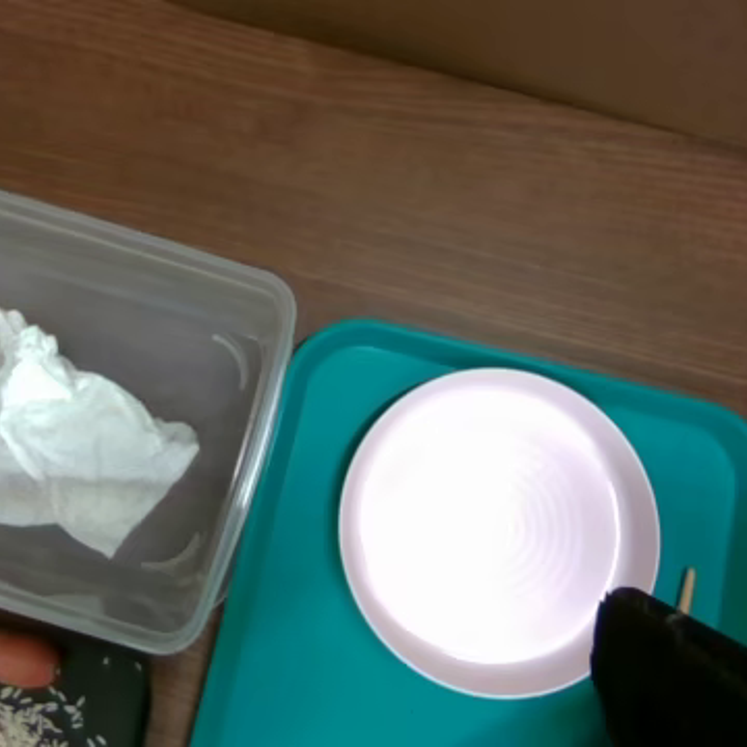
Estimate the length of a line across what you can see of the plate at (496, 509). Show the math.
Real size: about 18.8 cm
Edges: (400, 656), (591, 402)
Size in pixels = sqrt((591 - 400)^2 + (656 - 402)^2) = 318 px
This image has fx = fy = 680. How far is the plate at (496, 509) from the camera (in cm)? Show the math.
Distance = focal length * real size / size in pixels = 680 * 18.8 / 318 = 40.2 cm
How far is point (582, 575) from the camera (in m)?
0.40
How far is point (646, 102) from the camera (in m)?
0.43
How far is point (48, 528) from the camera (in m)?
0.40
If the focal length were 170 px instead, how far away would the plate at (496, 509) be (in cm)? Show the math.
Distance = focal length * real size / size in pixels = 170 * 18.8 / 318 = 10.1 cm
